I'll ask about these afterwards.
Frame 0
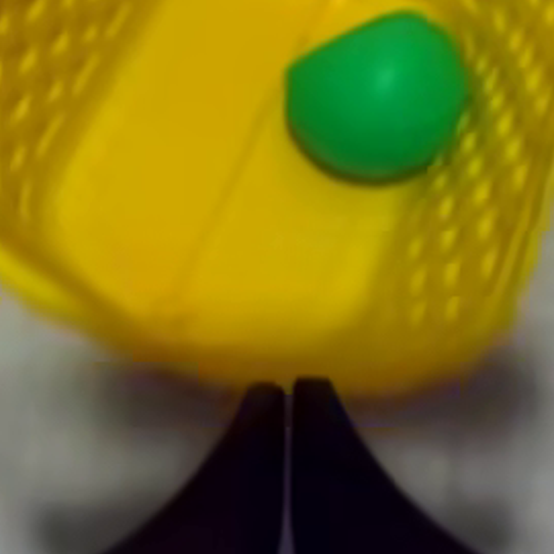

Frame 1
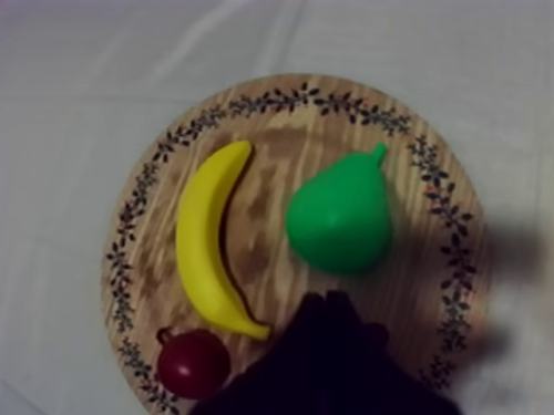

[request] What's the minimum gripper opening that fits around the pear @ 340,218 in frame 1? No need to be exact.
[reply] 0.07 metres
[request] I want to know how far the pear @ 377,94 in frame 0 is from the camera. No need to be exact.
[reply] 0.26 metres
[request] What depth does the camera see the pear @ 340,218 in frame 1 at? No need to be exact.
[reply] 0.26 metres
